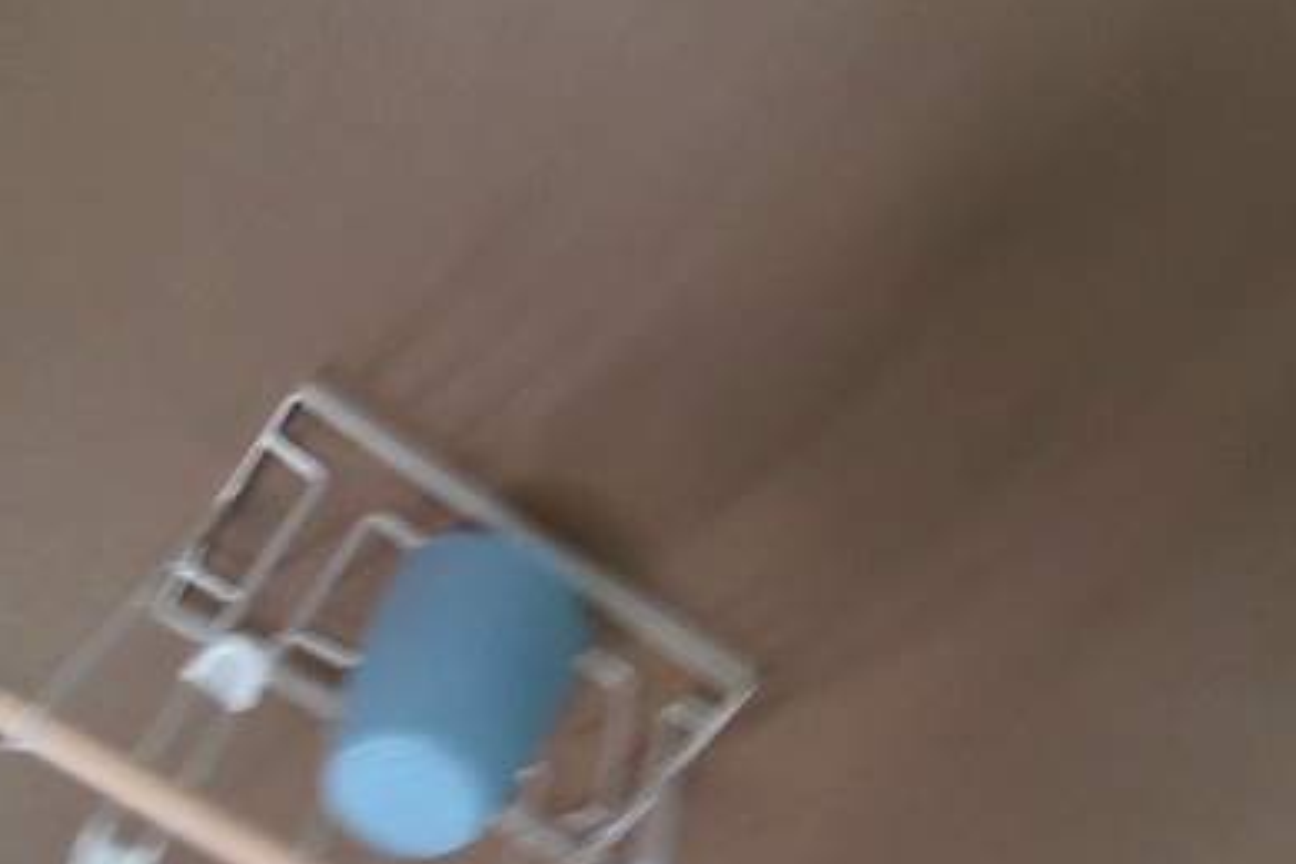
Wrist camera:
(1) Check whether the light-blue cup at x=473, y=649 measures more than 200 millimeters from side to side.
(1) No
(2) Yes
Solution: 1
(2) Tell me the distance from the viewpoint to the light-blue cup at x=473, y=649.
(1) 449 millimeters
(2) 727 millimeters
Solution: 1
